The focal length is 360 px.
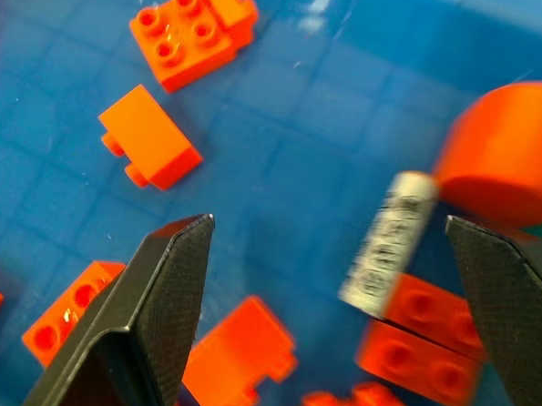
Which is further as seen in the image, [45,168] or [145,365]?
[45,168]

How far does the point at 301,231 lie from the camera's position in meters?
0.127

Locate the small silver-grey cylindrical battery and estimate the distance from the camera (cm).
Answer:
(389, 243), 11.2 cm

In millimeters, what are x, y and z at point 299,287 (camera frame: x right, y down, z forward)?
(10, 29, 122)

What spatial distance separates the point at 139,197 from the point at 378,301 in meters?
0.090

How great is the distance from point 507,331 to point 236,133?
0.340 ft

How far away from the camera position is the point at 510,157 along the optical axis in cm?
9.9

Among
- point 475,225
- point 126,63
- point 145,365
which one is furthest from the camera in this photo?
point 126,63

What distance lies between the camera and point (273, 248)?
0.412 ft

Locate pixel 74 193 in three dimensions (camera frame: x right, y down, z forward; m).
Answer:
(-0.074, -0.004, 0.135)

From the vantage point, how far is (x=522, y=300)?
2.72 inches

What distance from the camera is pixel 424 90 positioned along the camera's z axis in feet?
0.448

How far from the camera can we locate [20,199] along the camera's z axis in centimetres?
13.5

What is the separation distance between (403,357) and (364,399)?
0.66 inches

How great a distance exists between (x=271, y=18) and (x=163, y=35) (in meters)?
0.044

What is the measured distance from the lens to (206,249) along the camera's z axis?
9.5 centimetres

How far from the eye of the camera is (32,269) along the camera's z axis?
129mm

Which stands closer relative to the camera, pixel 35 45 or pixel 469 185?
pixel 469 185
